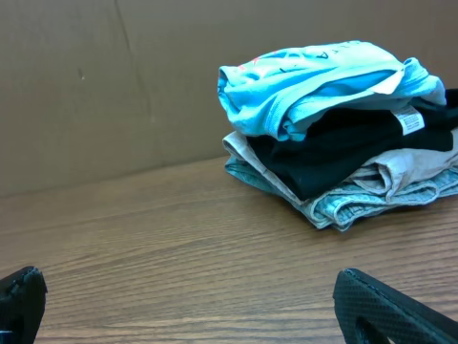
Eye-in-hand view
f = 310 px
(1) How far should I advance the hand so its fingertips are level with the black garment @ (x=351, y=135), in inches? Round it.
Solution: 10 inches
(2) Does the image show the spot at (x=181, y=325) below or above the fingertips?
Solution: below
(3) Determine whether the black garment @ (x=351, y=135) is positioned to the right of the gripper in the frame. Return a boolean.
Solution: true
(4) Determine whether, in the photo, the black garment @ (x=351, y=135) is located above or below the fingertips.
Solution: above
